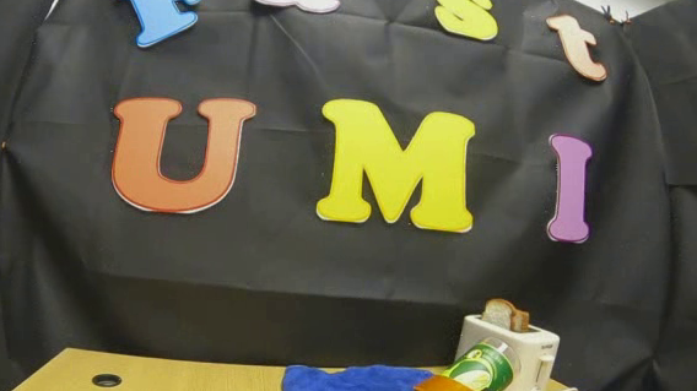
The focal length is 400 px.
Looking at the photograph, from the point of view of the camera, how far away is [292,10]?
905 millimetres

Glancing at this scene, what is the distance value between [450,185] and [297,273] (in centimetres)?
39.6

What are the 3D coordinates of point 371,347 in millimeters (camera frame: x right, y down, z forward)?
(58, 343, 736)

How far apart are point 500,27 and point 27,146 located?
50.61 inches

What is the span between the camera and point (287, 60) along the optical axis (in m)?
0.862

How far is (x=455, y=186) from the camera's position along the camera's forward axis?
840 millimetres

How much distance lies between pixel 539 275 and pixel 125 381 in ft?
2.962

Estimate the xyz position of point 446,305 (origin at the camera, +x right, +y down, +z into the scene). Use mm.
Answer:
(214, 249, 774)

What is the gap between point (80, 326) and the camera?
61.7cm

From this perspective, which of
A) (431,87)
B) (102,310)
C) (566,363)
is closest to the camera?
(102,310)

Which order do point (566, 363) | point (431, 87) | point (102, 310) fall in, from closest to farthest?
point (102, 310) → point (566, 363) → point (431, 87)

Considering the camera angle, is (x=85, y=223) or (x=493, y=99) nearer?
(x=85, y=223)

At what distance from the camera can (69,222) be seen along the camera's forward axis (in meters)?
0.644

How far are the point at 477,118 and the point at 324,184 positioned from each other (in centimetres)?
42.6

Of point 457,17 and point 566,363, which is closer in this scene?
point 566,363

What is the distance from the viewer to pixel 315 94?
84.5 cm

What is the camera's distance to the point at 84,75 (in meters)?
0.741

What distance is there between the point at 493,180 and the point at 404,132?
0.235 metres

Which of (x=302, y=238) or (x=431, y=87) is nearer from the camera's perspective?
(x=302, y=238)

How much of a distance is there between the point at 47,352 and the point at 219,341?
0.402 metres

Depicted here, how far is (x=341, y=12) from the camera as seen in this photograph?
0.930 m

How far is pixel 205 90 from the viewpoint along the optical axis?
81.3cm

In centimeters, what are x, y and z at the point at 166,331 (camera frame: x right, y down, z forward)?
(-35.1, 29.7, 65.2)
